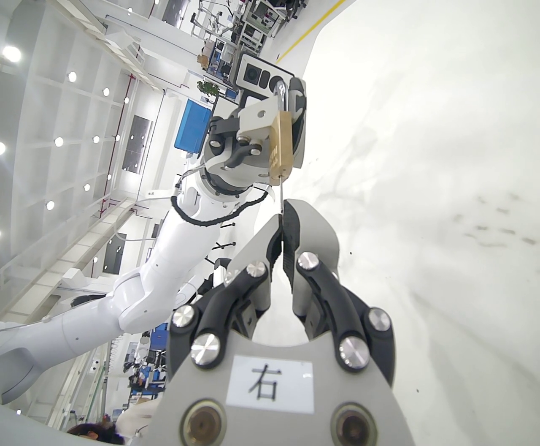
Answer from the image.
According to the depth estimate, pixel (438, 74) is 20.7 cm from the camera.
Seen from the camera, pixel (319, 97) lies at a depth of 43.2 cm.
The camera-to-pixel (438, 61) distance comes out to 20.8 cm.
